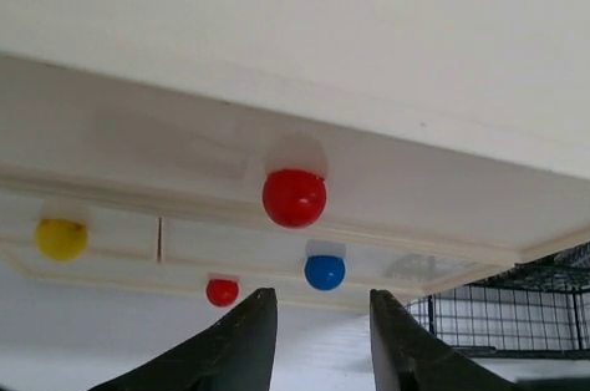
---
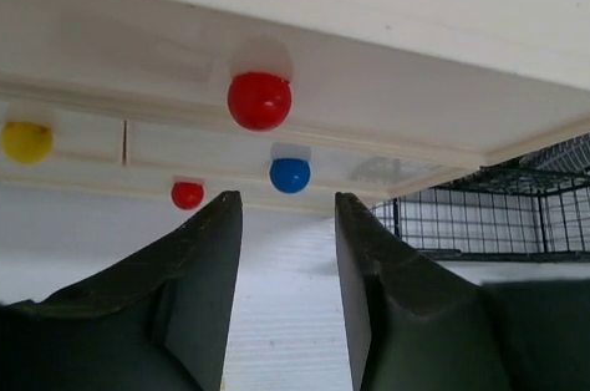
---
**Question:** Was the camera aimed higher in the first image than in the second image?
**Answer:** Yes

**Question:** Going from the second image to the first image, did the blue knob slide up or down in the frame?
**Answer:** Down

